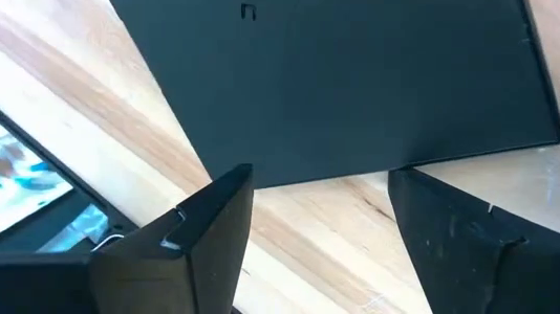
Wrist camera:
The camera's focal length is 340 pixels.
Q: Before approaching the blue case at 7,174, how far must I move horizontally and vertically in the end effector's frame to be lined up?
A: It's 201 millimeters left and 52 millimeters down in the gripper's frame.
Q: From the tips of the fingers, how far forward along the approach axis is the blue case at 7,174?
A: Close to 100 millimeters.
